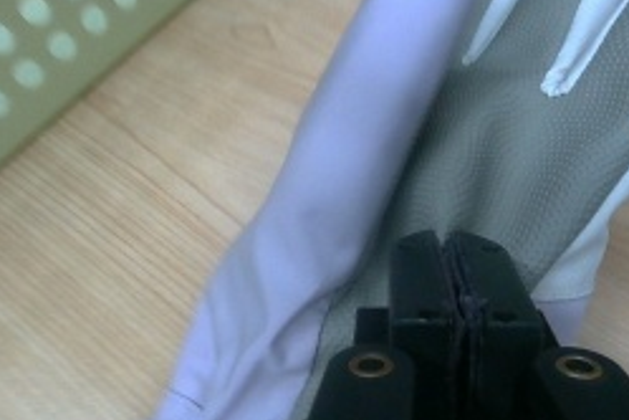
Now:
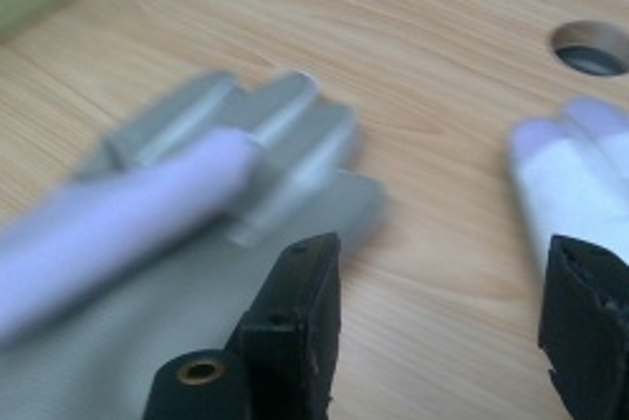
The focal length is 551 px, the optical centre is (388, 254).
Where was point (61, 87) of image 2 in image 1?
[173, 177]
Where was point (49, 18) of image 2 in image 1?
[141, 52]
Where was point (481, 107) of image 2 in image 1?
out of view
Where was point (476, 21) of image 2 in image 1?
out of view
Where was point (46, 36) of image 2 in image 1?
[141, 84]
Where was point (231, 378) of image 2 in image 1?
on the gripper
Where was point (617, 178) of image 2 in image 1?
out of view
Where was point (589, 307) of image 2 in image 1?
on the gripper
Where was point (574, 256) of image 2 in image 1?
on the gripper
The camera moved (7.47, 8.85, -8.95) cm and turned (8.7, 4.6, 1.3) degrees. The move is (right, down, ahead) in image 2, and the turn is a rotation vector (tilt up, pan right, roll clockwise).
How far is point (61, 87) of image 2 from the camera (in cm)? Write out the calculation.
Match in image 1: (173, 177)
Lens distortion: small
Without the rotation = (173, 177) rotated by (-8.7, -4.6, -1.3) degrees = (122, 265)
Parallax in y = 265 − 87 = 178 px
Pixels from centre = 265 − 254 = 11 px
Depth = (focal length × move down − pixels from centre × move ahead) / parallax = (551 × 8.85 − 11 × (-8.95)) / 178 = (4876.35 − (-98.45)) / 178 = 4974.8 / 178 = 27.9 cm
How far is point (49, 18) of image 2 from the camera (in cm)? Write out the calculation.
Match in image 1: (141, 52)
Lens distortion: small
Without the rotation = (141, 52) rotated by (-8.7, -4.6, -1.3) degrees = (94, 143)
Parallax in y = 143 − 18 = 125 px
Pixels from centre = 143 − 254 = -111 px
Depth = (focal length × move down − pixels from centre × move ahead) / parallax = (551 × 8.85 − (-111) × (-8.95)) / 125 = (4876.35 − 993.45) / 125 = 3882.9 / 125 = 31.1 cm
